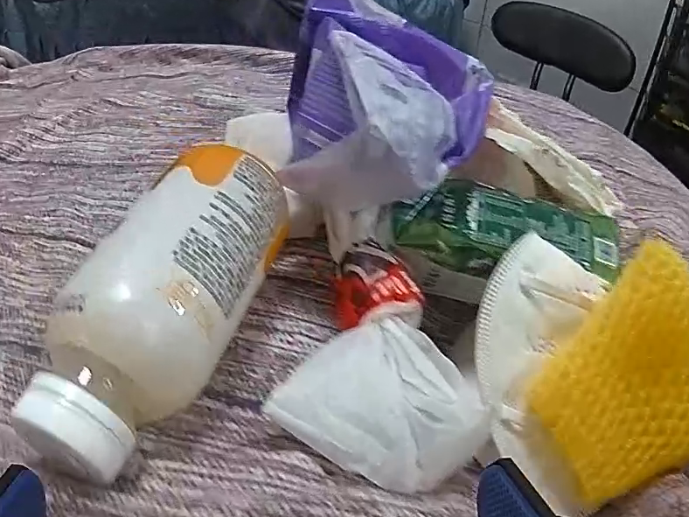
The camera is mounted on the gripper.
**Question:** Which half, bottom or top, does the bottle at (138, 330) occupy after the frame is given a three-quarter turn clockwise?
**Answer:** bottom

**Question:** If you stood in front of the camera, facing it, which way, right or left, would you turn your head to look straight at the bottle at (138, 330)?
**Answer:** right

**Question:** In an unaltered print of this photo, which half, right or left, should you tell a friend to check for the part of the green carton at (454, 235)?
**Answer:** right

